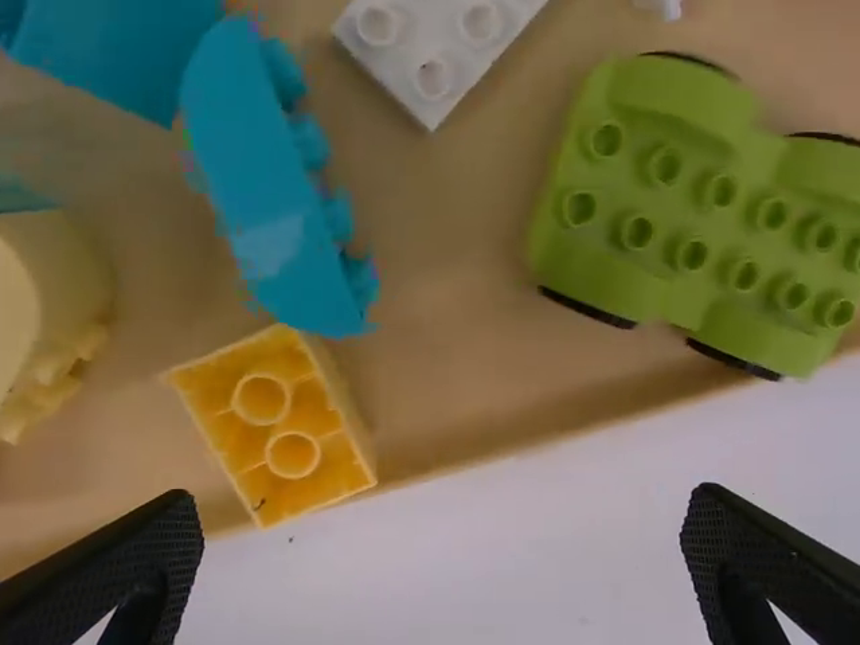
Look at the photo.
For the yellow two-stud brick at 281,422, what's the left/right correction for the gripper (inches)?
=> It comes to 1.6 in to the left.
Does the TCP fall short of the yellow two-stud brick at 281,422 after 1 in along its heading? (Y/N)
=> Y
